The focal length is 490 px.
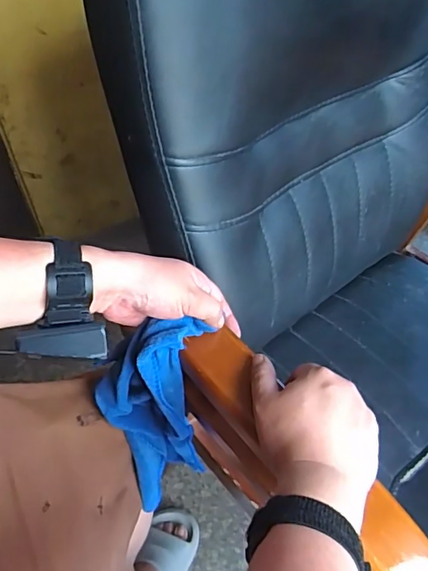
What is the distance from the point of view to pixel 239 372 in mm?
438

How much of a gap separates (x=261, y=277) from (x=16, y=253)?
0.28 metres

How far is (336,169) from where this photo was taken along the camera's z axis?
631mm

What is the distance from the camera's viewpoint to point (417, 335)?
29.75 inches

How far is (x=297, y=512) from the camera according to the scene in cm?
29.3

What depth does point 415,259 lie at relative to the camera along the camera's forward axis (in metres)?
0.89

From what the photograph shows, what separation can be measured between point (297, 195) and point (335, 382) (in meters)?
0.28

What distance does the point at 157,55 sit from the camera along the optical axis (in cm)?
38.0

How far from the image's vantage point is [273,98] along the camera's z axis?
49.5cm

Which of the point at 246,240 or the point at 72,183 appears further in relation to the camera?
the point at 72,183

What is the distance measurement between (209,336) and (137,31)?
26.1cm

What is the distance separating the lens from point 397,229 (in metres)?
0.79

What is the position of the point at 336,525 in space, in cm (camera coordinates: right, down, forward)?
(7.4, 14.4, 29.1)

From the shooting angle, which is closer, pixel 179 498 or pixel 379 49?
pixel 379 49

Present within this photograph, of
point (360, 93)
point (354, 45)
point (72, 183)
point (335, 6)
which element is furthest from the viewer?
point (72, 183)

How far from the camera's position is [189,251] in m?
0.48

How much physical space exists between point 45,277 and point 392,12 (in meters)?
0.47

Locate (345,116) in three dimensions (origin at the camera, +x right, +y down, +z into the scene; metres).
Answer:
(0.168, -0.215, 0.609)

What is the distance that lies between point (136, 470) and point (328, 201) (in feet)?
1.33

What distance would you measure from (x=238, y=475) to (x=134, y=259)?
0.36m

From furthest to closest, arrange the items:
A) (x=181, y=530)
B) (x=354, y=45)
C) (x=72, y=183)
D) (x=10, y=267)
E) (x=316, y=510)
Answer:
(x=72, y=183), (x=181, y=530), (x=354, y=45), (x=10, y=267), (x=316, y=510)

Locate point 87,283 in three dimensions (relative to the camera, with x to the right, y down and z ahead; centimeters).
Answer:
(-10.3, -0.2, 40.5)

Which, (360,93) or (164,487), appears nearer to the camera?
(360,93)
